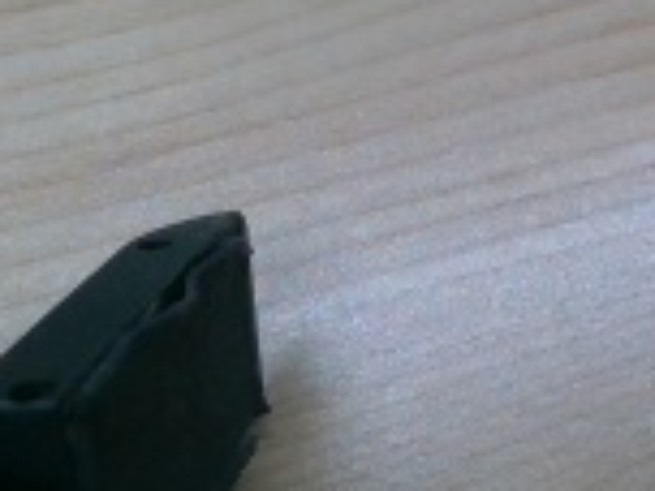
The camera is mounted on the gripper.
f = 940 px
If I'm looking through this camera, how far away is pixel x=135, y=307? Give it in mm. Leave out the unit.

74

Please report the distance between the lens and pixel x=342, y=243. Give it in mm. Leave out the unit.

115

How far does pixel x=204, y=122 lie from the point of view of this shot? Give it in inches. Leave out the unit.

5.0

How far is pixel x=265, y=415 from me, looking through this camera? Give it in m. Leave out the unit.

0.106

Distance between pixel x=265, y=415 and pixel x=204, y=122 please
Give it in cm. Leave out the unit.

4.1

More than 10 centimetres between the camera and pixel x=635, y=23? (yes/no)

yes

